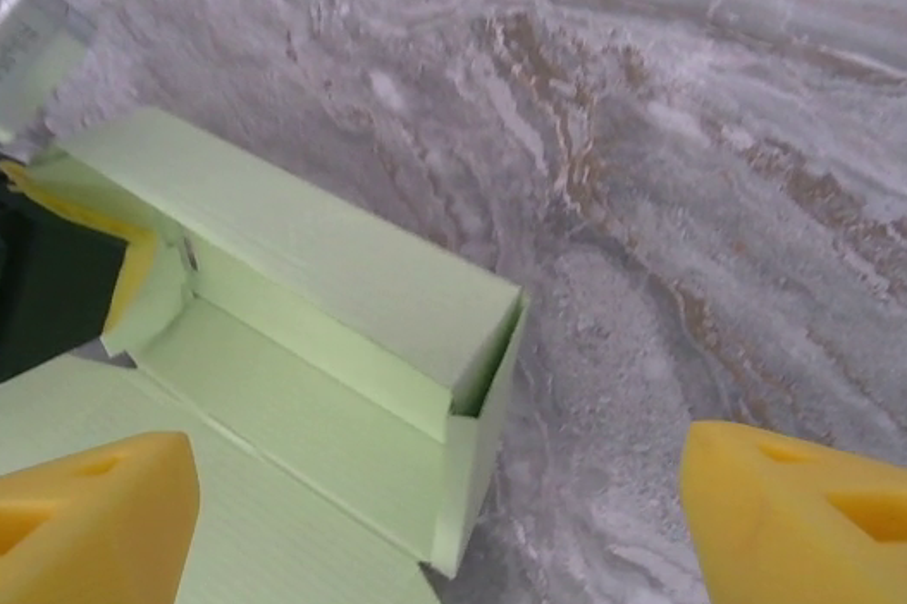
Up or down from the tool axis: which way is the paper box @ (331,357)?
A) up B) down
B
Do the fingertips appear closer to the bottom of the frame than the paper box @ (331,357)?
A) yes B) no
A
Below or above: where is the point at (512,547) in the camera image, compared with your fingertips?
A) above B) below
B
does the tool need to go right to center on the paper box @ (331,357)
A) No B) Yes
A
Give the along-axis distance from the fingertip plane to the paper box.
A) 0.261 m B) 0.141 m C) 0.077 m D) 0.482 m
B
